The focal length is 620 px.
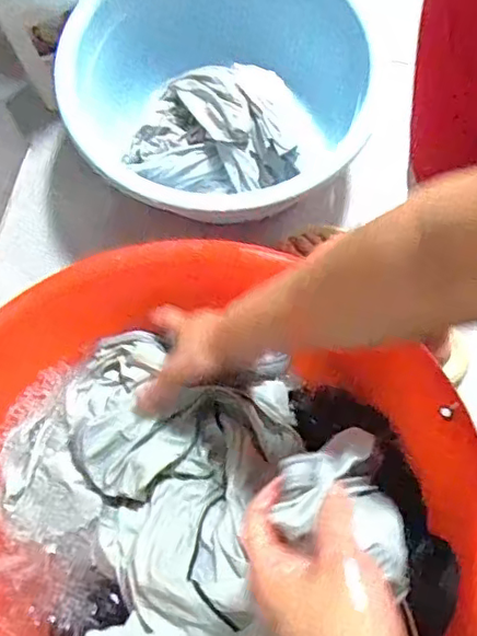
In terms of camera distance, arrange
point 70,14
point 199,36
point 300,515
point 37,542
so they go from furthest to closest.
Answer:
point 199,36 → point 70,14 → point 37,542 → point 300,515

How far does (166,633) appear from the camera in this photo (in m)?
0.46

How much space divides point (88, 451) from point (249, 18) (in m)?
0.54

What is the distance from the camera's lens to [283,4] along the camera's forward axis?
0.72 metres

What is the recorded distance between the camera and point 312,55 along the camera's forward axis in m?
0.76

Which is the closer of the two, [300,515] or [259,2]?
[300,515]

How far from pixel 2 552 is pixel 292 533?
380 millimetres

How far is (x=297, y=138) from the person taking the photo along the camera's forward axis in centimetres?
83.8

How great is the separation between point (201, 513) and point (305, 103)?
529 millimetres

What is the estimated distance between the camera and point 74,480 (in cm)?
59.9

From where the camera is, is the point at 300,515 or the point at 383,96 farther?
the point at 383,96

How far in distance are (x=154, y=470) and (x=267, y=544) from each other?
0.27m

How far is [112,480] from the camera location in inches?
23.00

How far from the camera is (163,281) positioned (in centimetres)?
60.6

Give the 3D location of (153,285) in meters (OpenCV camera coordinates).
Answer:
(-0.081, -0.032, 0.607)

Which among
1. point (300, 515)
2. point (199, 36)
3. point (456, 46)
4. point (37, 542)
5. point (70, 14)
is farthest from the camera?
point (199, 36)

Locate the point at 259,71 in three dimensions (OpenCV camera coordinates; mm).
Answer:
(28, -318, 798)

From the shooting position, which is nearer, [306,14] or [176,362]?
[176,362]

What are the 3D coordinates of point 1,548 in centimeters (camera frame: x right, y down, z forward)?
(-21.9, 21.4, 59.4)

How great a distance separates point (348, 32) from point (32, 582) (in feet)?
2.21

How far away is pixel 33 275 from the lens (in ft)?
2.42

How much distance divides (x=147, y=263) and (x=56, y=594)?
0.31 meters

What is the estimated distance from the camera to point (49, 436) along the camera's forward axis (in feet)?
2.02
